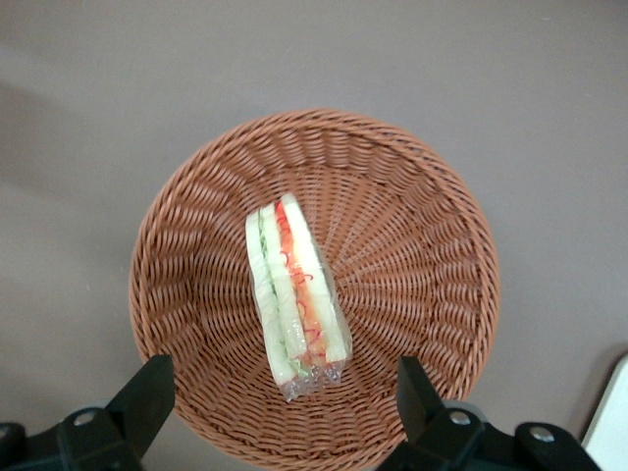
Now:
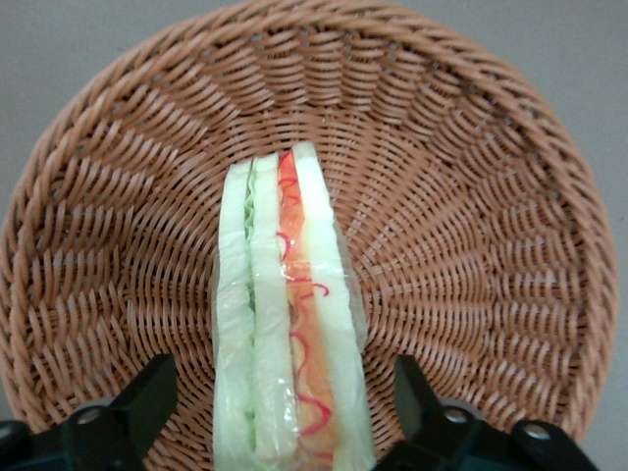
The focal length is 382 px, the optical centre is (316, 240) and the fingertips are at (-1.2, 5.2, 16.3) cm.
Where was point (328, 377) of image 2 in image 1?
[316, 317]
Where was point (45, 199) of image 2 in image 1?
[149, 259]
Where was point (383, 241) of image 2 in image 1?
[349, 242]
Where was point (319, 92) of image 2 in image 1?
[291, 160]
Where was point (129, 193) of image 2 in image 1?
[189, 245]
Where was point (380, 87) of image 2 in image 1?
[326, 150]
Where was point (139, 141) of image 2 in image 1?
[191, 214]
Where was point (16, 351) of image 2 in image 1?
[149, 347]
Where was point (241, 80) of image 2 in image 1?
[243, 165]
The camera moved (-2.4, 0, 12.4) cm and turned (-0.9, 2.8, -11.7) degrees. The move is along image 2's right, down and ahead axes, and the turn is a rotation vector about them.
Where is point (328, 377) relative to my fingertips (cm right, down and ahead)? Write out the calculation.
In image 1: (316, 317)
Lens distortion: small
Corrected for the turn = (316, 317) rotated by (0.9, -2.8, 11.7) degrees = (282, 307)
Shift in y = 307 − 377 = -70 px
Pixels from centre = 307 − 240 = 67 px
Depth = (focal length × move down − pixels from centre × move ahead) / shift = (382 × 0 − 67 × 12.4) / (-70) = (0 − 830.8) / (-70) = -830.8 / (-70) = 11.9 cm
Right of the camera = (x − centre x) × depth / focal length = (328 − 316) × 11.9 / 382 = 0.4 cm
Down from the camera = (y − centre y) × depth / focal length = (377 − 240) × 11.9 / 382 = 4.3 cm
Offset = (right, down, depth) − fingertips = (0.4, 4.3, 11.9) − (-1.2, 5.2, 16.3) = (1.6, -0.9, -4.4) cm
Between the fingers? maybe
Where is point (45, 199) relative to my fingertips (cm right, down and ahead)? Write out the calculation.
In image 1: (149, 259)
Lens distortion: small
Corrected for the turn = (149, 259) rotated by (0.9, -2.8, 11.7) degrees = (127, 216)
Shift in x = 127 − 45 = 82 px
Pixels from centre = 127 − 316 = -189 px
Depth = (focal length × move right − pixels from centre × move ahead) / shift = (382 × (-2.4) − (-189) × 12.4) / 82 = (-916.8 − (-2343.6)) / 82 = 1426.8 / 82 = 17.4 cm
Right of the camera = (x − centre x) × depth / focal length = (45 − 316) × 17.4 / 382 = -12.3 cm
Down from the camera = (y − centre y) × depth / focal length = (199 − 240) × 17.4 / 382 = -1.9 cm
Offset = (right, down, depth) − fingertips = (-12.3, -1.9, 17.4) − (-1.2, 5.2, 16.3) = (-11.1, -7.1, 1.1) cm
Between the fingers? no
